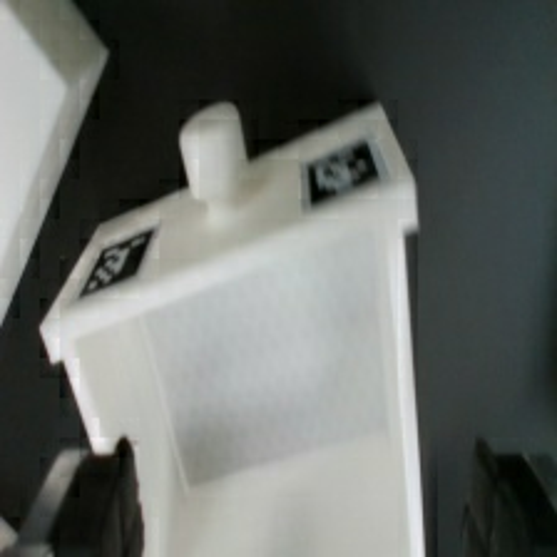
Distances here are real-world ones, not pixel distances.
What distance separates pixel (210, 339) from pixel (409, 336)? It comes to 8.5 centimeters.
Out of pixel (210, 339) and pixel (369, 182), which one is the farther away? Probably pixel (210, 339).
i need the depth for pixel (433, 329) The depth is 16.6 centimeters.
How far away does pixel (409, 336) sit from the point where this was shot? Its depth is about 11.8 centimeters.
What's the camera depth reading for pixel (147, 331)? Looks like 16.7 centimeters.
Okay, pixel (478, 155) versus pixel (212, 453): which one's closer to the camera? Pixel (478, 155) is in front.
What's the spatial distance between pixel (369, 182) and pixel (147, 331)? Roughly 10.3 centimeters in a straight line.
